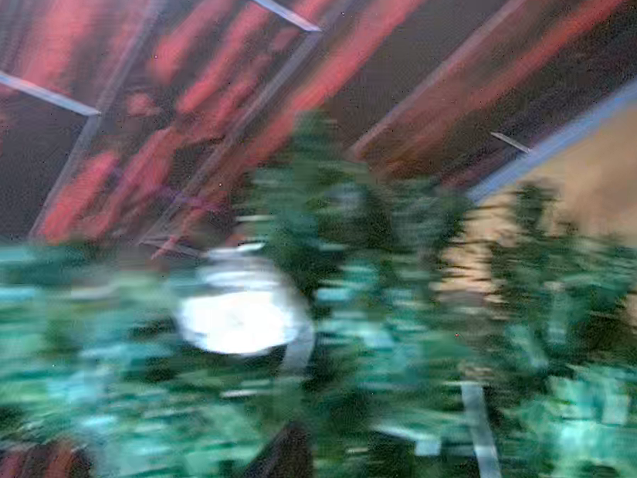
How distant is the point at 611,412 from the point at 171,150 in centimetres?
55.1

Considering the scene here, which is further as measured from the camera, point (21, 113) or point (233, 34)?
point (21, 113)

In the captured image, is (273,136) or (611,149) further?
(273,136)

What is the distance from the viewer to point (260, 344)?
19.7 cm

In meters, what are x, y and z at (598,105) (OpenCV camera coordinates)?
(0.284, -0.125, 0.471)

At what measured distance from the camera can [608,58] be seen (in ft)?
1.422

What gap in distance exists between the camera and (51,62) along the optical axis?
0.541m

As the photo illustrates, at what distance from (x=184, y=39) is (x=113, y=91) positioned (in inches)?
4.28

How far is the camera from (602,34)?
412 mm

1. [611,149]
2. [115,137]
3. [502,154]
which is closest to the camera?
[611,149]

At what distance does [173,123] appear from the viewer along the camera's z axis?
0.598 metres

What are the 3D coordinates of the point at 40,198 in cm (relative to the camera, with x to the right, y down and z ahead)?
(-32.0, -5.5, 76.1)

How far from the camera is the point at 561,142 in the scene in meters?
0.505

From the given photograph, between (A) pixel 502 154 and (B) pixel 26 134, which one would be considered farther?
(B) pixel 26 134

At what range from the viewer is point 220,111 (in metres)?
0.569

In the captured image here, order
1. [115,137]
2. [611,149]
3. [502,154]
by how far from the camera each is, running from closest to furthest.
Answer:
[611,149] < [502,154] < [115,137]

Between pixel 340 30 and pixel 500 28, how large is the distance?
0.474 feet

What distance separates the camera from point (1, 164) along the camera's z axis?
0.703 m

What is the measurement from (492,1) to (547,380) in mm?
316

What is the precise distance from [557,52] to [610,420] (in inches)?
14.28

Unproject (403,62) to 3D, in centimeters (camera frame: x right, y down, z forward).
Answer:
(7.9, -15.6, 47.7)

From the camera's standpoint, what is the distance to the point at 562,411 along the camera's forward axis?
0.191 m

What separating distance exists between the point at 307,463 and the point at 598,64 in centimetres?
46.8
